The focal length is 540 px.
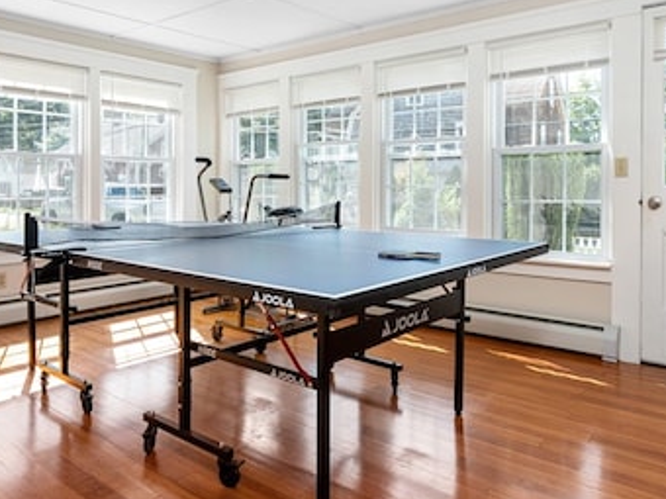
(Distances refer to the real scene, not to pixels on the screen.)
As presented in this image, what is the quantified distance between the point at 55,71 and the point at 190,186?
5.60 feet

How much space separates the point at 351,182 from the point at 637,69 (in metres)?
2.58

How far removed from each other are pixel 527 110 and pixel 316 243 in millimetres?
2159

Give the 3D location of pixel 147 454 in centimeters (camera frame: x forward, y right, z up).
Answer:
(252, -80, -87)

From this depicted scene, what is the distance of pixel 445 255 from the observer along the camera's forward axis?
7.78 ft

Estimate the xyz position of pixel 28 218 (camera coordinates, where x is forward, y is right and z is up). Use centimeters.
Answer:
(264, -144, 16)

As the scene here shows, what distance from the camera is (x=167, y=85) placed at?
557cm

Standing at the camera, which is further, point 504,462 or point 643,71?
point 643,71

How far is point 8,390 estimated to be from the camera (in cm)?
325

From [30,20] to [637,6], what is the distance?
4.72 metres

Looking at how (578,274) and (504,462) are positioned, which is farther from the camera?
(578,274)

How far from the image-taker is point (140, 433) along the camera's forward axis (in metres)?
2.75

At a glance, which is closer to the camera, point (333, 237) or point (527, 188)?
point (333, 237)

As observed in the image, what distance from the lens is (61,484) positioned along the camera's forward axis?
228 cm

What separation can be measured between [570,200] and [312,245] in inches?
84.5

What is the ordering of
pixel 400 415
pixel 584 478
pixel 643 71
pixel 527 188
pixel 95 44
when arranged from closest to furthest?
pixel 584 478 < pixel 400 415 < pixel 643 71 < pixel 527 188 < pixel 95 44

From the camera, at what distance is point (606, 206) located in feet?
12.2

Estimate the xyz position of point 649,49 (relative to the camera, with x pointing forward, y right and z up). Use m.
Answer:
(3.35, 2.06, 1.31)

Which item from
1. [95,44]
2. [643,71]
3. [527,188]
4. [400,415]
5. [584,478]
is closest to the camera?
[584,478]

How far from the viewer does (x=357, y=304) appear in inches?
62.1

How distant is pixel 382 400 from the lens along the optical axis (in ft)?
10.1

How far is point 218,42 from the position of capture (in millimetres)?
5185

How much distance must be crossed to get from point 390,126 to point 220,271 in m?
3.17
